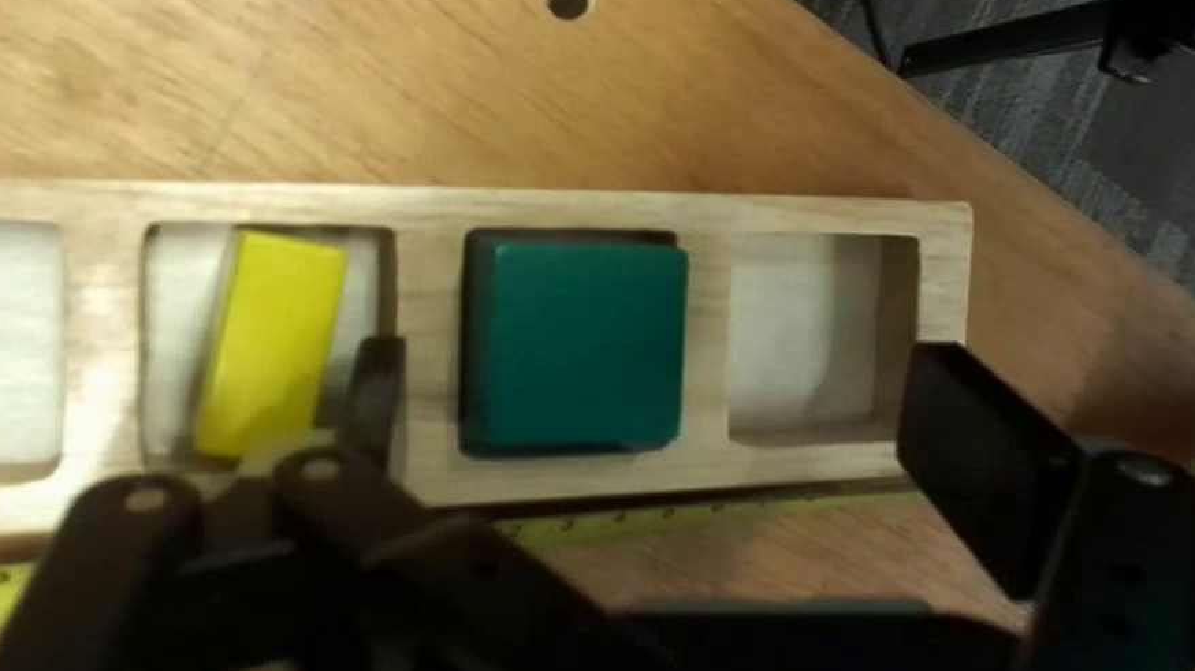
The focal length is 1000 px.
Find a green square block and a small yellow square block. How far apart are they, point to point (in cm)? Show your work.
Green square block: pixel (574, 294), depth ~ 15.9 cm
Small yellow square block: pixel (289, 271), depth ~ 14.9 cm
Gap in the image plane ~ 4.4 cm
Depth gap = 15.9 - 14.9 = 1.0 cm
Distance = sqrt(gap in the image plane**2 + depth gap**2) = sqrt(4.4**2 + 1.0**2) = 4.5 cm
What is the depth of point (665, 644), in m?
0.09
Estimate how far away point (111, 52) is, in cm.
16.2
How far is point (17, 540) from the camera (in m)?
0.16
